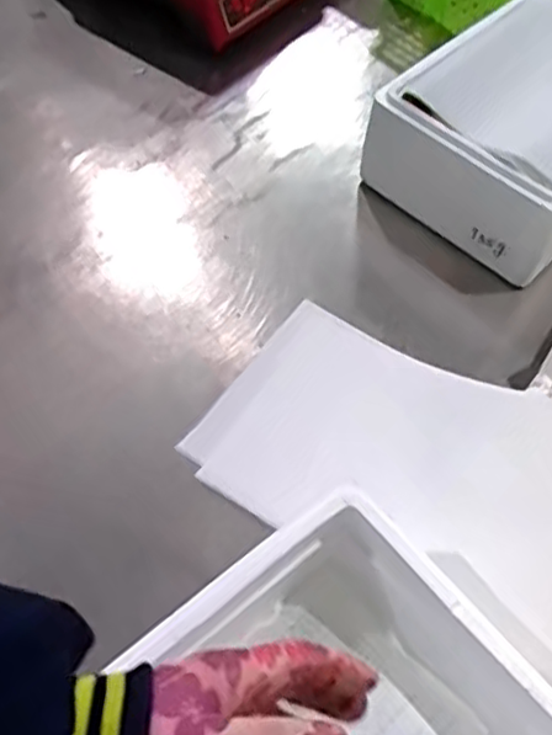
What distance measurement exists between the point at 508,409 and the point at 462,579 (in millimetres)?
146

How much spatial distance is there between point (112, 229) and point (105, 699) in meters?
0.575

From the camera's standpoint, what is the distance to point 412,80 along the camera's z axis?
31.18 inches

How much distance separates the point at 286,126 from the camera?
0.935m

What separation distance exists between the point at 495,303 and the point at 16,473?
49.2cm

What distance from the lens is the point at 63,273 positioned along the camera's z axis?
0.794 metres

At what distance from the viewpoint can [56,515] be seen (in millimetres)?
671

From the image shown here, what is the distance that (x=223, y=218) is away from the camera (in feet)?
2.802

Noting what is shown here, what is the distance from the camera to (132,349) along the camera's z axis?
0.759m

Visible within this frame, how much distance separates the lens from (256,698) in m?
0.363

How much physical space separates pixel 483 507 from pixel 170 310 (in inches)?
13.72

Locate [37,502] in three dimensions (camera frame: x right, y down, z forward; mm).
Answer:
(-198, 112, 673)

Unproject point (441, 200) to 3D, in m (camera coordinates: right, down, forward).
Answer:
(0.169, -0.171, 0.786)

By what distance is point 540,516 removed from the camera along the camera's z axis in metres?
0.640

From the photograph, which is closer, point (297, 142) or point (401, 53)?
point (297, 142)

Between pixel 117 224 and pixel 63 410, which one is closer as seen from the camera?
pixel 63 410

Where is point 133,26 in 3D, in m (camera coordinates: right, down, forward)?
(-0.209, -0.499, 1.128)

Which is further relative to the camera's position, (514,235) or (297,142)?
(297,142)

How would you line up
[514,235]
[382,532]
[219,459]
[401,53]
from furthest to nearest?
[401,53] → [514,235] → [219,459] → [382,532]

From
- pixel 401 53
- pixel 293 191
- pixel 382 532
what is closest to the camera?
pixel 382 532

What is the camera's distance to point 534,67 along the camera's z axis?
811 mm

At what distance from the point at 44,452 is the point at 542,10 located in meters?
0.699

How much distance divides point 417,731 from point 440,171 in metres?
0.506
